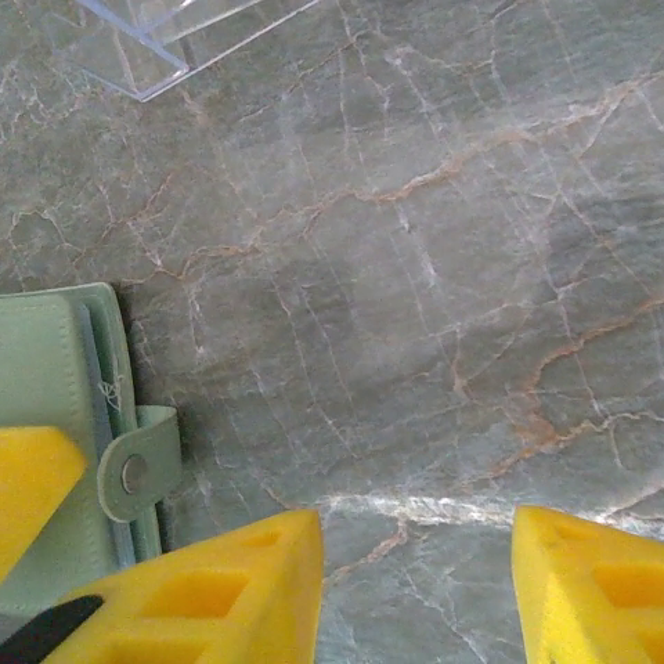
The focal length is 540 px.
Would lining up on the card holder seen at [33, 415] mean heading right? no
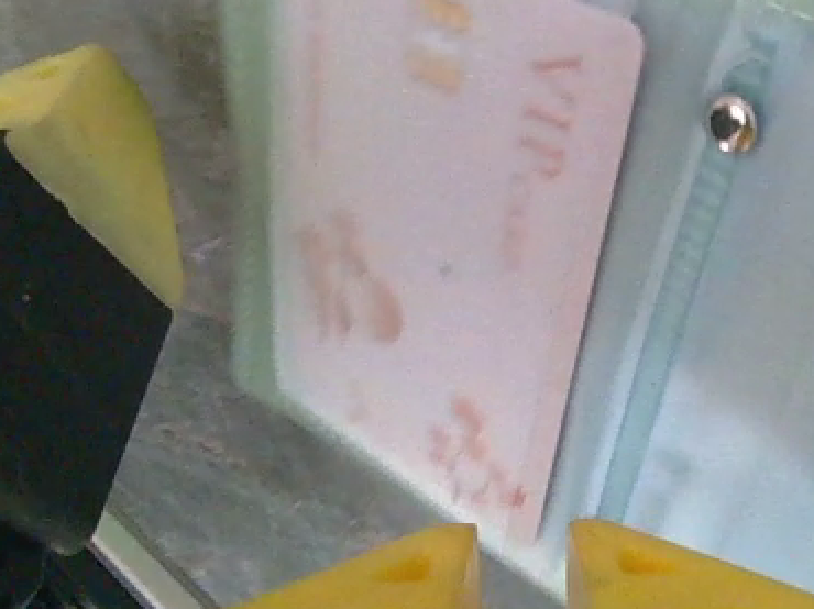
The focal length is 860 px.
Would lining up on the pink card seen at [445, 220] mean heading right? no
